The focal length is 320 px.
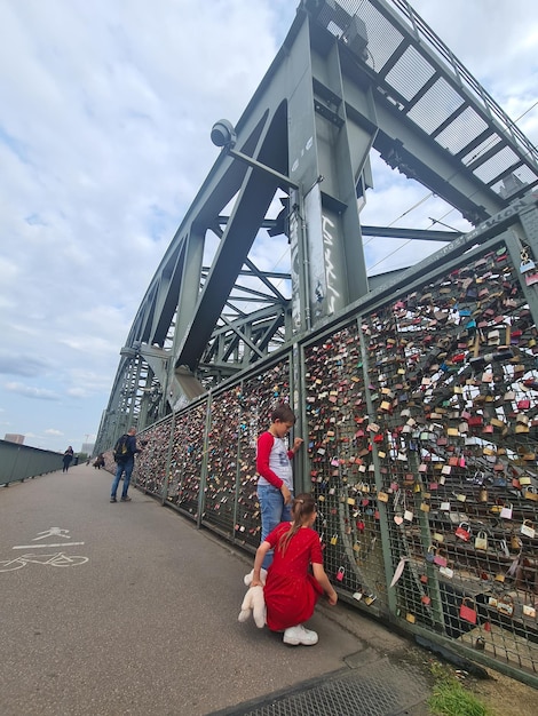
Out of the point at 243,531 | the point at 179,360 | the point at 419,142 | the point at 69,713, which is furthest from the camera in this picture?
the point at 179,360

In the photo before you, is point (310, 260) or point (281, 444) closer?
point (281, 444)

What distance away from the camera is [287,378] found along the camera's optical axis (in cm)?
322

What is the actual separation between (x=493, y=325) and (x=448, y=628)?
1594 millimetres

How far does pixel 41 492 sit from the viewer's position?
7105 millimetres

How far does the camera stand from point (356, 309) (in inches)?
97.7

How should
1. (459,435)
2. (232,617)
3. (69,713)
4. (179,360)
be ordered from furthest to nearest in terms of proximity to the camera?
(179,360) → (232,617) → (459,435) → (69,713)

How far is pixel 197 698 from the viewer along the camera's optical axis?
1.25m

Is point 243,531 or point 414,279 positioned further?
point 243,531

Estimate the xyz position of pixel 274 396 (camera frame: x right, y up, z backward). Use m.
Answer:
(0.06, -0.41, -3.40)

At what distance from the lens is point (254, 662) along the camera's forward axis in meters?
1.51

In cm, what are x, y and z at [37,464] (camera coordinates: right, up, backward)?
(-884, -408, -1210)

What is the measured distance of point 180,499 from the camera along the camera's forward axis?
5375mm

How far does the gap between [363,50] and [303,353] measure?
565 centimetres

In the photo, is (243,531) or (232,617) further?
(243,531)

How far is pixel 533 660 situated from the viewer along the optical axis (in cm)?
133

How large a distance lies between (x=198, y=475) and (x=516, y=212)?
4.70m

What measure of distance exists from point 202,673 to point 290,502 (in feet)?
3.64

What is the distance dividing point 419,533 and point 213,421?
11.0 feet

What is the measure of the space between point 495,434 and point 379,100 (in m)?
6.97

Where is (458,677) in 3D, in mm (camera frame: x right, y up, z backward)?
(846, -1429, -1417)

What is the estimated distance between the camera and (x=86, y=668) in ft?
4.53

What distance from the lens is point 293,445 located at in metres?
2.73
